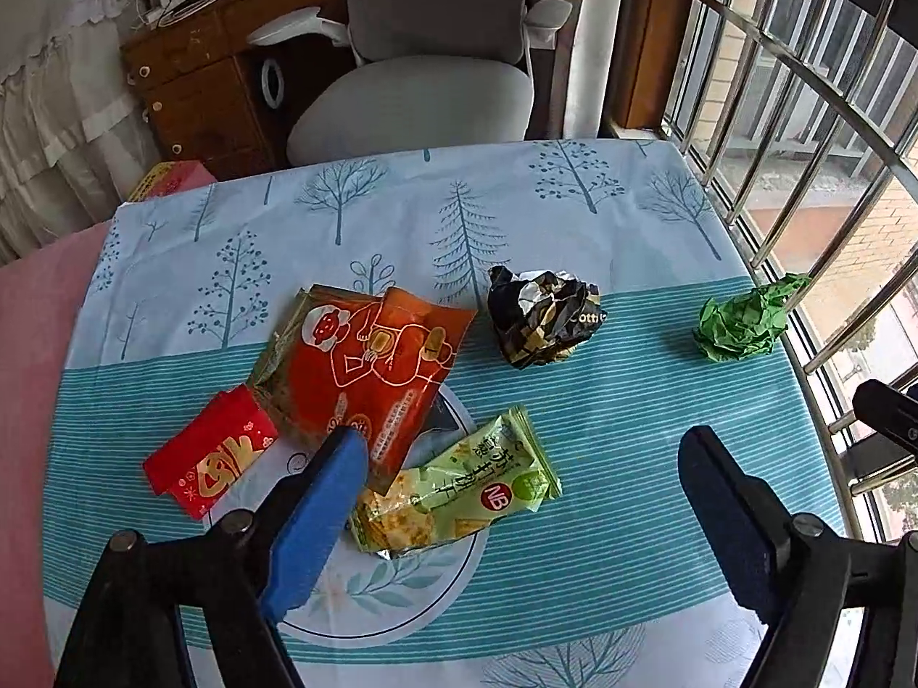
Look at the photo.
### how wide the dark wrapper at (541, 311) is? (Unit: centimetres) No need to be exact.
Close to 7 cm.

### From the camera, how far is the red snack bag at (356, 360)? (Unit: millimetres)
Maybe 254 mm.

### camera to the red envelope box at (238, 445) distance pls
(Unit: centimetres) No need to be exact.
Approximately 23 cm.

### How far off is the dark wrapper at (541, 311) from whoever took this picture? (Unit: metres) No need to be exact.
It's about 0.26 m away.

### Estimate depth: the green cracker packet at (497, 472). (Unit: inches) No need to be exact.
Depth: 10 in.

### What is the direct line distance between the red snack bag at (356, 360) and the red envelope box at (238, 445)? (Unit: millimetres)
It's about 100 mm.

